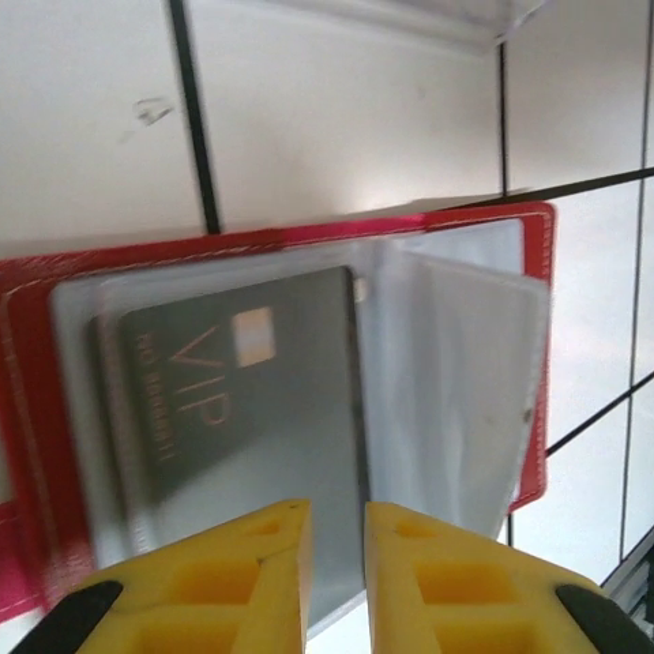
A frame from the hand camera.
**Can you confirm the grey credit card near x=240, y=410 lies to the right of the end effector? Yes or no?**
no

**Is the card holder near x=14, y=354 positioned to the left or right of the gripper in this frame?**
left

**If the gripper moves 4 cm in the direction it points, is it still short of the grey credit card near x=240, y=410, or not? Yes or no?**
no

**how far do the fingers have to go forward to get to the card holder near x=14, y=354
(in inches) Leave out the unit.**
0.3

